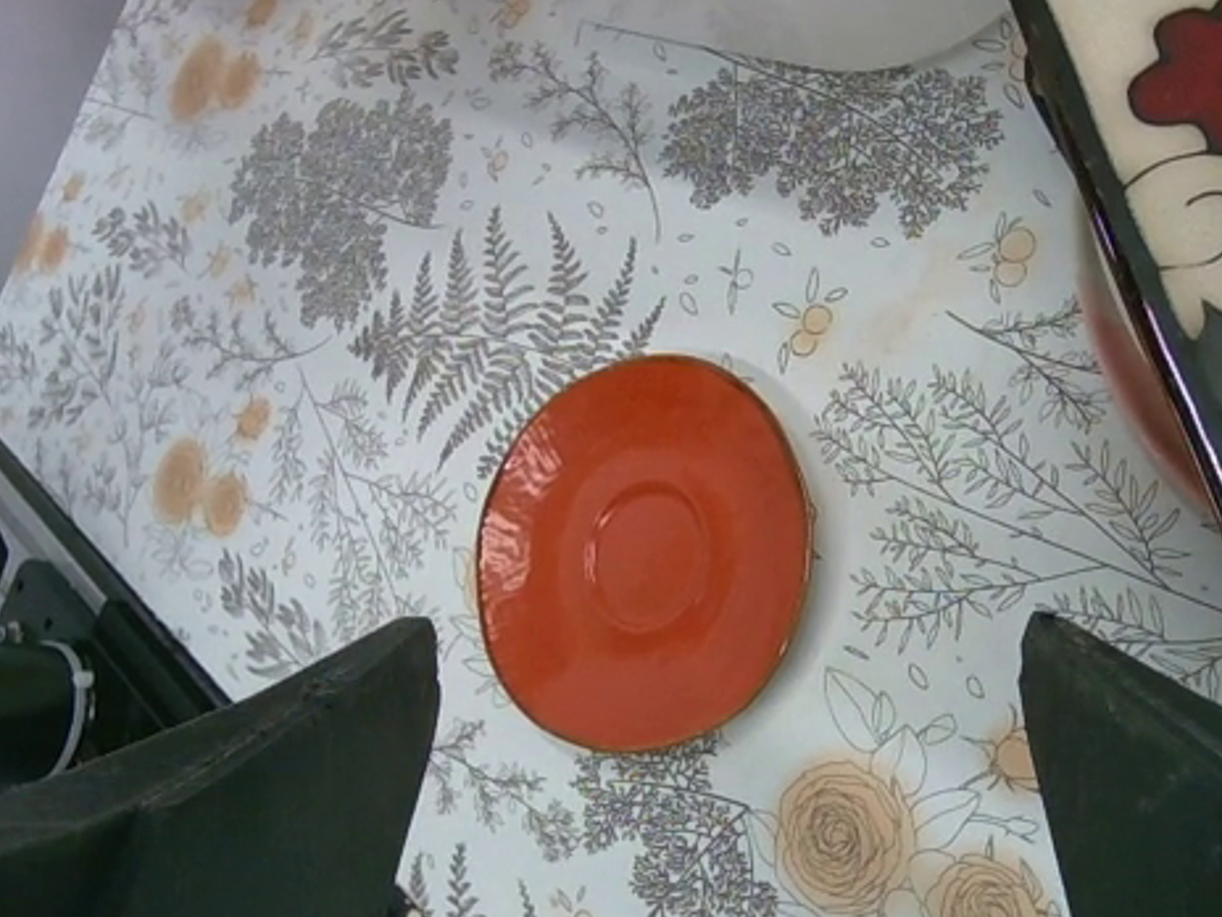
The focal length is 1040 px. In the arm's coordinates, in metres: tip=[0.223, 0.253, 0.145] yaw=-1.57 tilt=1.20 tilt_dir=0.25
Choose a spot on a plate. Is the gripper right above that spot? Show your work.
Plate: at (646, 544)
Where the gripper would land: (1011, 701)
Offset right in the image ≈ -0.104 m
Offset up in the image ≈ 0.050 m
Image right, in the arm's axes = (cos(yaw), sin(yaw)) = (cos(-1.57), sin(-1.57)) = (0.001, -1.000)
Image up, in the arm's axes = (-sin(yaw), cos(yaw)) = (1.000, 0.001)
Move = offset right × image right + offset up × image up = -0.104 × (0.001, -1.000) + 0.050 × (1.000, 0.001) = (0.050, 0.104) m
New position = tip + move = (0.223, 0.253) + (0.050, 0.104) = (0.273, 0.357) m
Length of the move = √(0.050² + 0.104²) = 0.115 m
Lined up (within 0.02 m)? 0.115 ≥ 0.02, so no
